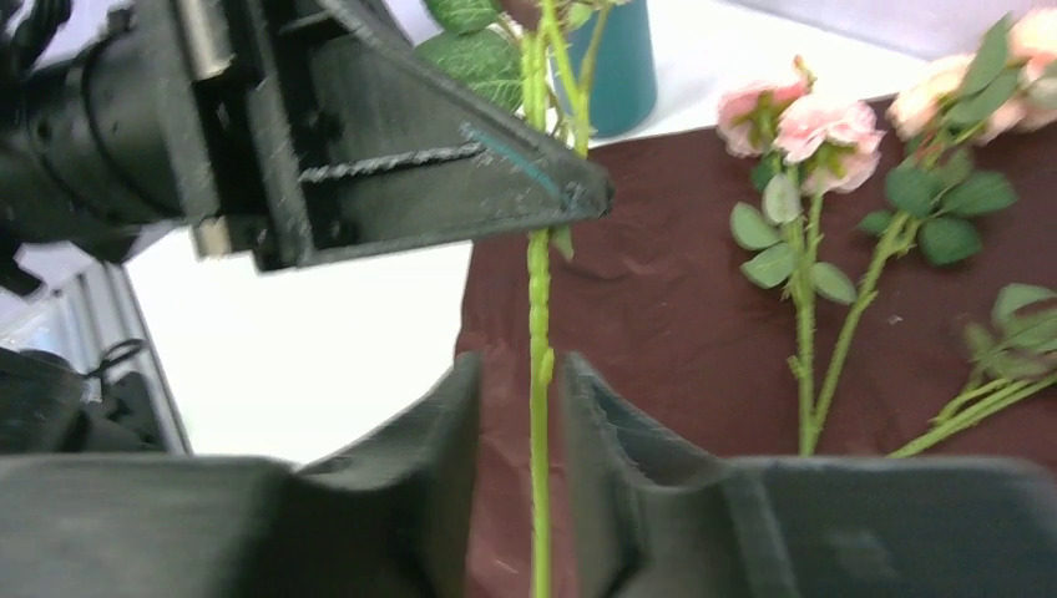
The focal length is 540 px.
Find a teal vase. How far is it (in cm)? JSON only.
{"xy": [626, 71], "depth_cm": 45.6}
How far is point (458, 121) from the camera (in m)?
0.14
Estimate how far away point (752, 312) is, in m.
0.39
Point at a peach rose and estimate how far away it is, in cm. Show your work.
Location: (830, 123)
Edge pixels: (821, 192), (834, 100)
Apparent size = √((834 - 821)² + (192 - 100)²) = 93 px
Real size ≈ 6.7 cm
Depth = focal length × real size / apparent size = 540 × 6.7 / 93 = 38.9 cm
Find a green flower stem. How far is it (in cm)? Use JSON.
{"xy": [896, 237], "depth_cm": 37.2}
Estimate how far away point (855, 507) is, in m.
0.03
